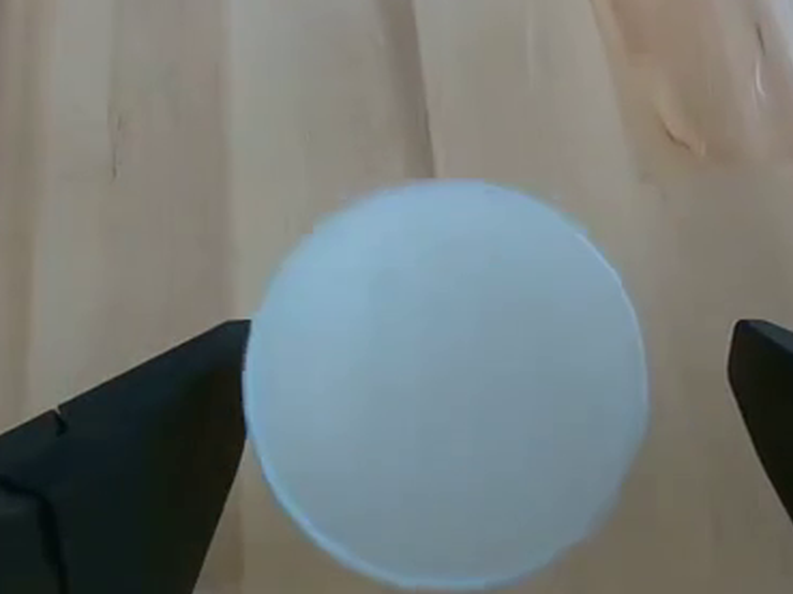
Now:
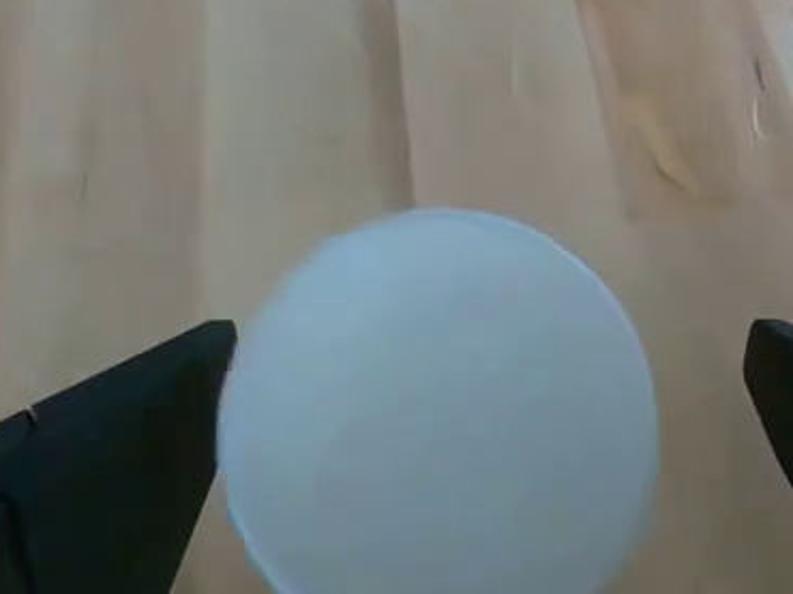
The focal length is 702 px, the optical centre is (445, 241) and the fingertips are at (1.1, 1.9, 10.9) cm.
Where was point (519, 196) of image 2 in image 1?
[534, 162]
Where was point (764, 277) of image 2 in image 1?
[767, 236]
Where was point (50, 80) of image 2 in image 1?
[79, 62]
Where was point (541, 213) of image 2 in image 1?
[555, 178]
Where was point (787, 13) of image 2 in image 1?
out of view
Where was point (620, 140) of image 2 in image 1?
[629, 105]
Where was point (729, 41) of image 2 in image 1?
[731, 9]
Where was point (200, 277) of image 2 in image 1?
[231, 255]
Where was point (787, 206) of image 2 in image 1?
[789, 167]
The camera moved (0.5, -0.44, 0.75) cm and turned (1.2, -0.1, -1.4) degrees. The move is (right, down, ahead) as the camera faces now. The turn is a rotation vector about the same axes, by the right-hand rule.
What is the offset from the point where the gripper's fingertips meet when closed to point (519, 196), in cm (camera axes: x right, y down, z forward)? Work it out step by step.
Same point in image 1: (534, 162)
Lens distortion: small
Corrected for the turn = (534, 162) rotated by (-1.2, 0.1, 1.4) degrees = (537, 179)
Disparity in x = 537 - 519 = 18 px
Pixels from centre = 537 - 445 = 92 px
Depth = (focal length * move right - pixels from centre * move ahead) / disparity = (702 * 0.5 - 92 * 0.75) / 18 = (351 - 69) / 18 = 282 / 18 = 15.7 cm
Right of the camera = (x - centre x) * depth / focal length = (519 - 445) * 15.7 / 702 = 1.7 cm
Down from the camera = (y - centre y) * depth / focal length = (196 - 241) * 15.7 / 702 = -1.0 cm
From the fingertips = (right, down, depth) - fingertips = (1.7, -1.0, 15.7) - (1.1, 1.9, 10.9) = (0.6, -2.9, 4.8) cm
Between the fingers? no
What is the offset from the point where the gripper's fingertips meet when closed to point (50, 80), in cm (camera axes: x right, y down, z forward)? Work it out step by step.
Same point in image 1: (79, 62)
Lens distortion: small
Corrected for the turn = (79, 62) rotated by (-1.2, 0.1, 1.4) degrees = (87, 69)
Disparity in x = 87 - 50 = 37 px
Pixels from centre = 87 - 445 = -358 px
Depth = (focal length * move right - pixels from centre * move ahead) / disparity = (702 * 0.5 - (-358) * 0.75) / 37 = (351 - (-268.5)) / 37 = 619.5 / 37 = 16.7 cm
Right of the camera = (x - centre x) * depth / focal length = (50 - 445) * 16.7 / 702 = -9.4 cm
Down from the camera = (y - centre y) * depth / focal length = (80 - 241) * 16.7 / 702 = -3.8 cm
From the fingertips = (right, down, depth) - fingertips = (-9.4, -3.8, 16.7) - (1.1, 1.9, 10.9) = (-10.5, -5.7, 5.8) cm
Between the fingers? no
